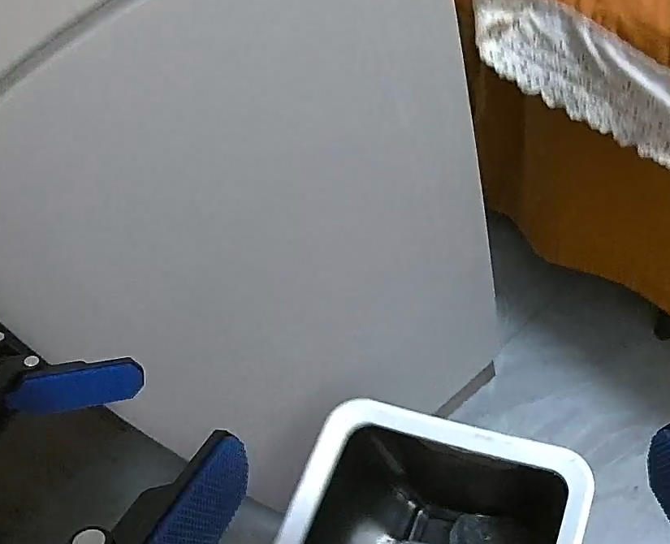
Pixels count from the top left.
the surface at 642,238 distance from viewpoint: 44.3 cm.
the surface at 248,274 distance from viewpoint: 31.6 cm.
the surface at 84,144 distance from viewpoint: 21.6 cm.
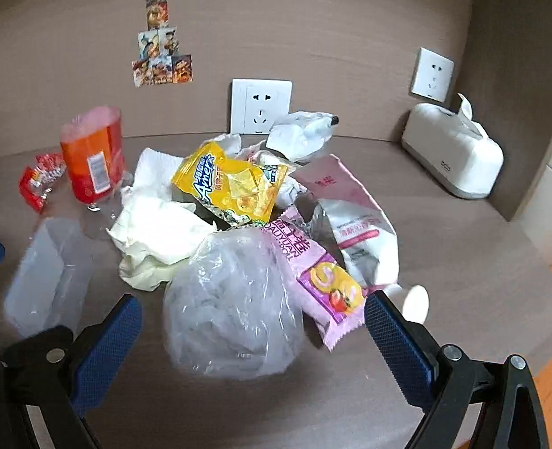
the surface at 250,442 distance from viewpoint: 11.6 cm.
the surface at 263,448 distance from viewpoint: 11.5 cm.
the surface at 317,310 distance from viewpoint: 16.6 cm.
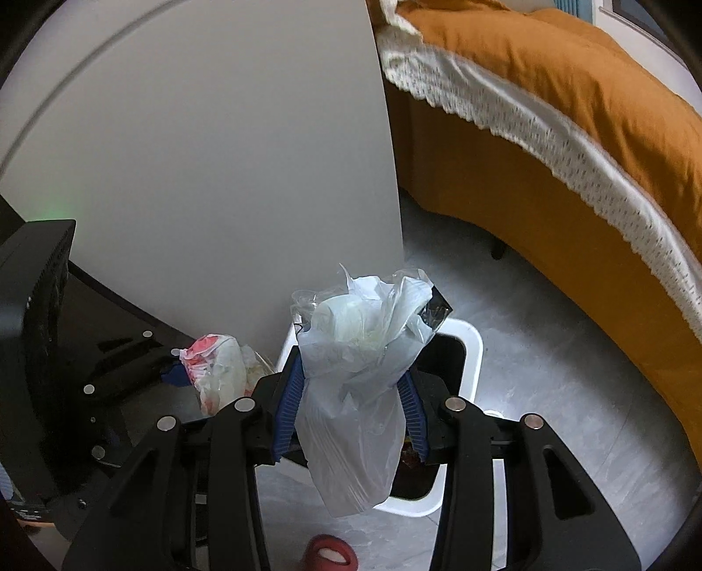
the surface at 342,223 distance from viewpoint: 32.7 cm.
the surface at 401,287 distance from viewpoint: 9.3 cm.
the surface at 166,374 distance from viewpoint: 12.0 cm.
